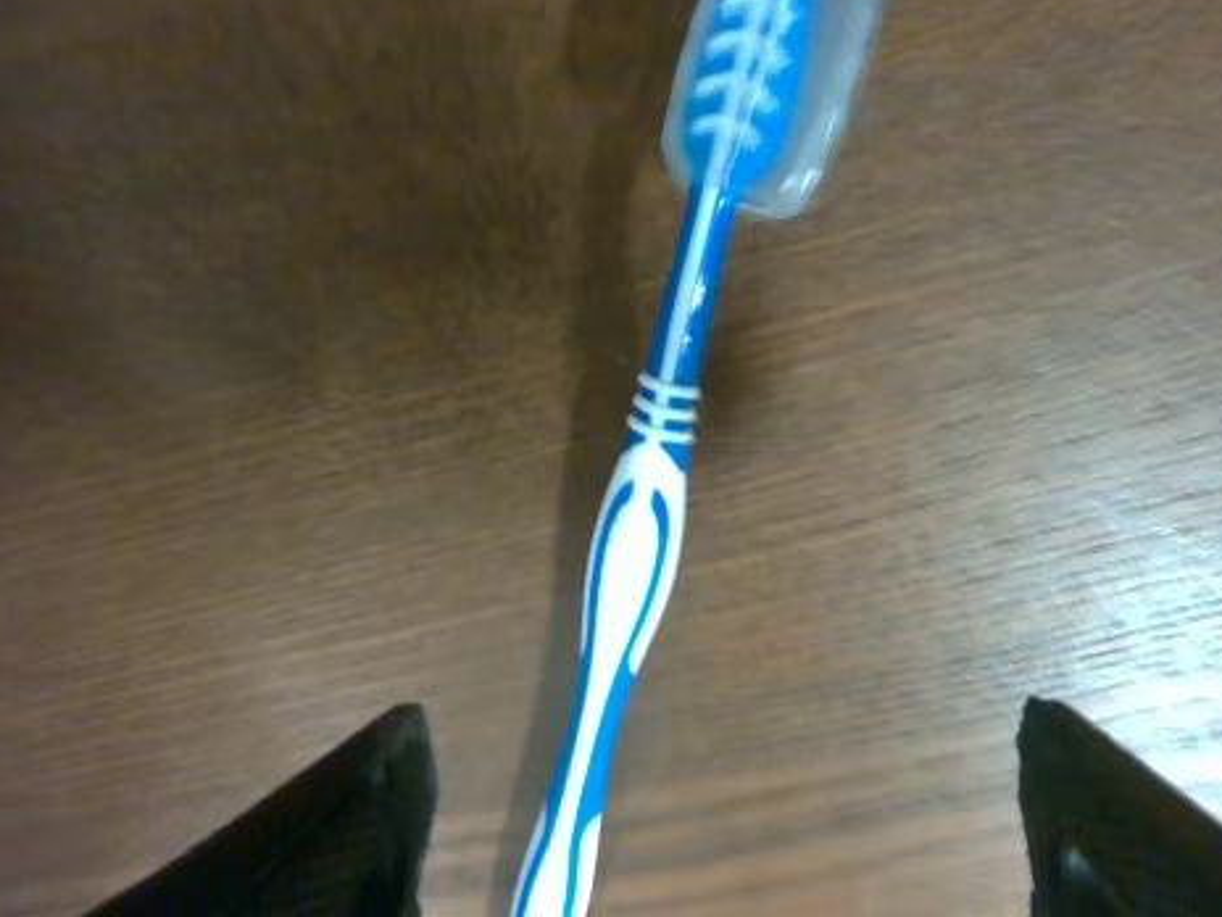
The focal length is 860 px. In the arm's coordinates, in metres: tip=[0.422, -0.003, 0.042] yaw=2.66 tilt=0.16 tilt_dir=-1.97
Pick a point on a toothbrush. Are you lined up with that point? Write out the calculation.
Toothbrush: at (746, 85)
Spot straight below the gripper: (711, 571)
Gap right in the picture ≈ 0.004 m
Gap up in the picture ≈ 0.073 m
Picture right, in the arm's axes = (cos(yaw), sin(yaw)) = (cos(2.66), sin(2.66)) = (-0.886, 0.463)
Picture up, in the arm's axes = (-sin(yaw), cos(yaw)) = (-0.463, -0.886)
Move = gap right × picture right + gap up × picture up = 0.004 × (-0.886, 0.463) + 0.073 × (-0.463, -0.886) = (-0.037, -0.063) m
Goal = tip + move = (0.422, -0.003) + (-0.037, -0.063) = (0.385, -0.066) m
Length of the move = √((-0.037)² + (-0.063)²) = 0.073 m
Lined up (within 0.02 m)? 0.073 ≥ 0.02, so no
